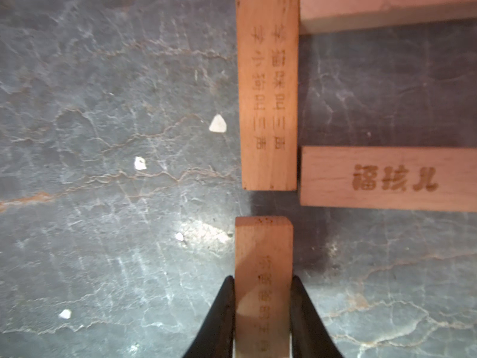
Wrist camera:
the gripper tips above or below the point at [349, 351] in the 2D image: above
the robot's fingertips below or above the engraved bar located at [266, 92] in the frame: below
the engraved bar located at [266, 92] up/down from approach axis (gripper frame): up: 8 centimetres
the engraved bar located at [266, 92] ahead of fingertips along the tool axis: 3 centimetres
